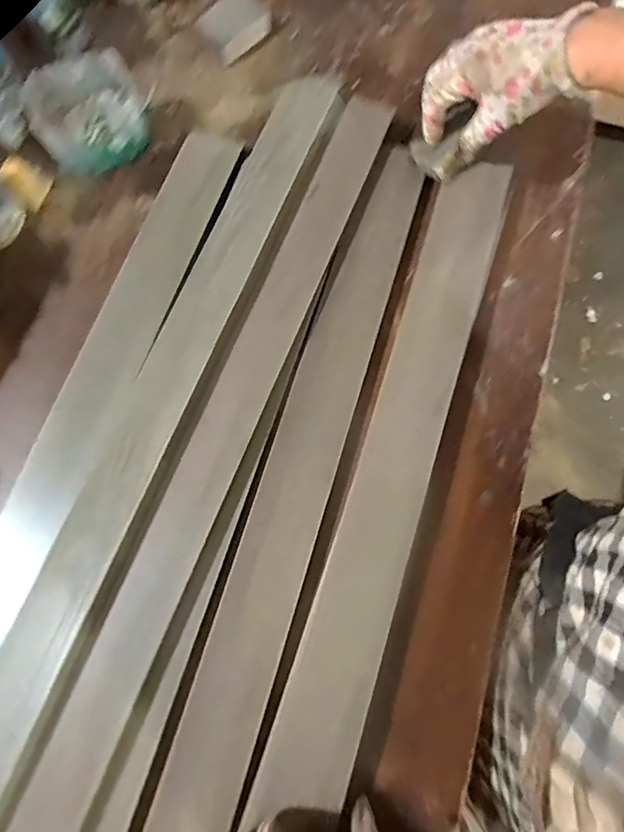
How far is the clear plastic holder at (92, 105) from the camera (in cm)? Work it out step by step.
Opposite edges: (58, 59), (111, 171)
Physical size ≈ 12.6 cm
Size in pixels = sqrt((111 - 58)^2 + (171 - 59)^2) = 124 px
Focal length ≈ 480 px
Depth = focal length * physical size / size in pixels = 480 * 12.6 / 124 = 48.8 cm
